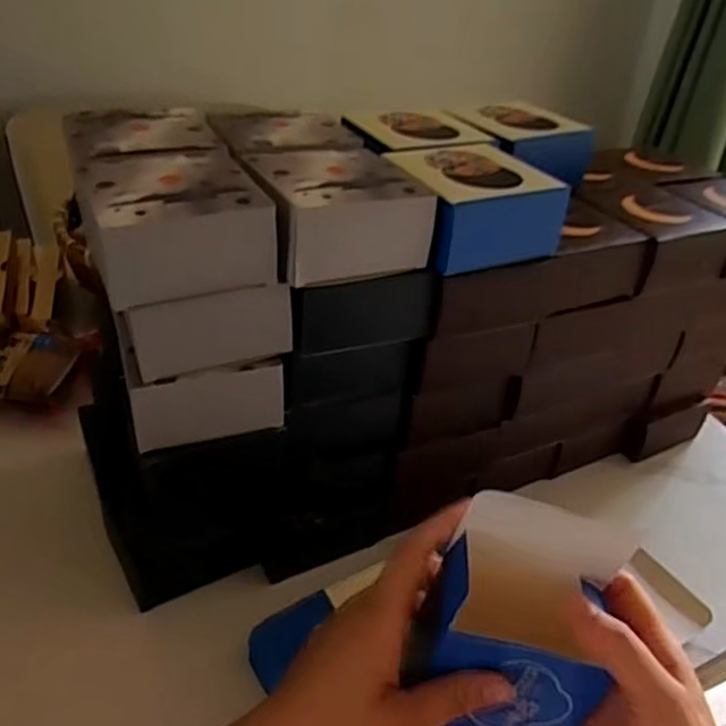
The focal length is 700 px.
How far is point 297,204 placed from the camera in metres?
0.349

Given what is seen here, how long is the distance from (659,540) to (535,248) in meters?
0.281

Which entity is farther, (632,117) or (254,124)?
(632,117)

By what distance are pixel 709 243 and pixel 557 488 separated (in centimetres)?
22.9

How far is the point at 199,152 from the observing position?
39.6 centimetres

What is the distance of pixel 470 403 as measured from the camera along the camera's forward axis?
49.1 cm

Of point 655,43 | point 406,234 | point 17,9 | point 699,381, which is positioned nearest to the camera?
point 406,234

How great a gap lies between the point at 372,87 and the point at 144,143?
1247 millimetres

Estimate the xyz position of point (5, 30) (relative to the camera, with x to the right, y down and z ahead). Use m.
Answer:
(-0.543, -0.505, 1.060)

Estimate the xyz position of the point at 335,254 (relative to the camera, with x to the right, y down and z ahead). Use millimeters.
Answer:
(-15, -58, 373)

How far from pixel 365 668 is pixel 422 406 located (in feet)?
0.613

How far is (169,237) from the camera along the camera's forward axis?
0.330 metres

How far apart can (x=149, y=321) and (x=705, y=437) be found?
0.537 metres

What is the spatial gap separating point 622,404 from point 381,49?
116.7cm

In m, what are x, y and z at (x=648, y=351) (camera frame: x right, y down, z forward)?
(0.233, -0.010, 0.570)

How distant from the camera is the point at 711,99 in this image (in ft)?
4.175

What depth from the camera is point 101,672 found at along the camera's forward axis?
621mm

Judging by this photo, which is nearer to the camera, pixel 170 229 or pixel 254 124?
pixel 170 229

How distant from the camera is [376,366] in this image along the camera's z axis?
46.1 cm

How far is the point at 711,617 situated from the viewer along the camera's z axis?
488mm

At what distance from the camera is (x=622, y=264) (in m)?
0.485

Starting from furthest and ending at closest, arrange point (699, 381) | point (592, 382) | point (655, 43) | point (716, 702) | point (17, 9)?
point (655, 43)
point (716, 702)
point (17, 9)
point (699, 381)
point (592, 382)
